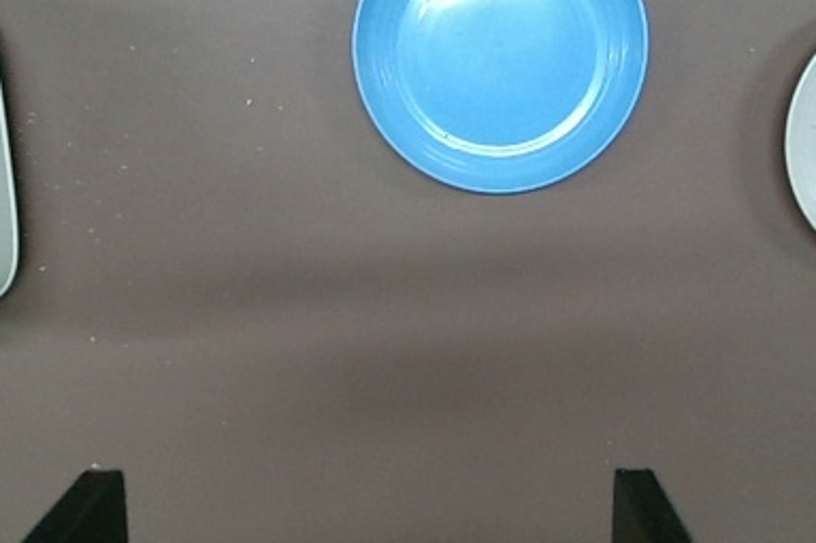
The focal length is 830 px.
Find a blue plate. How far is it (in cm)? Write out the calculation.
Position in the image: (499, 39)
Edges: (354, 44), (646, 44)
Size in the image = 646 − 354 = 292 px
True size ≈ 19.6 cm
Distance = focal length × true size ÷ size in the image = 830 × 19.6 ÷ 292 = 55.7 cm
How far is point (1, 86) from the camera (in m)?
0.588
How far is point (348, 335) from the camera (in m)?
0.608
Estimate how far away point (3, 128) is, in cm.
57.3
